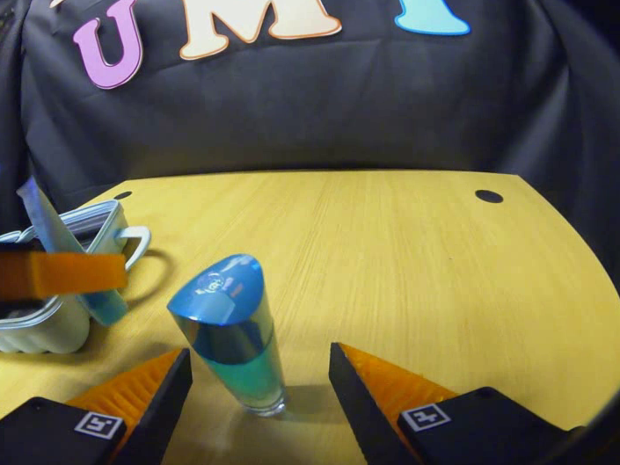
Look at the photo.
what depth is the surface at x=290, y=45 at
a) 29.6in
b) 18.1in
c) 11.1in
b)

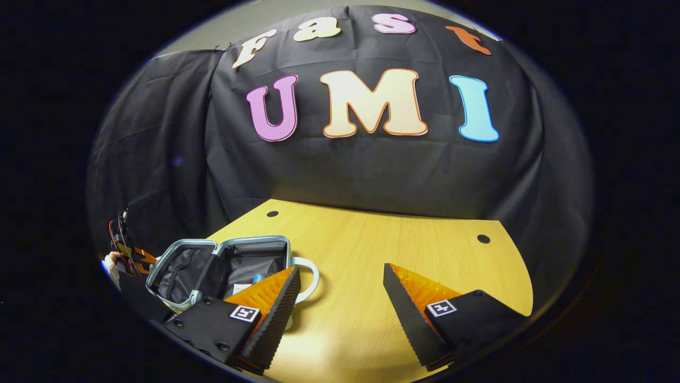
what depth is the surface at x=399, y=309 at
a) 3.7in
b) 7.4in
a)

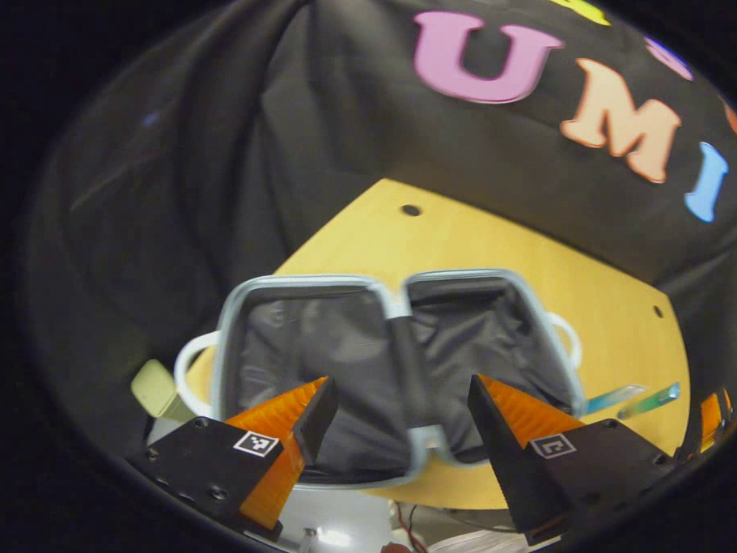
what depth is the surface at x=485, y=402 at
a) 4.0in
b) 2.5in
a)

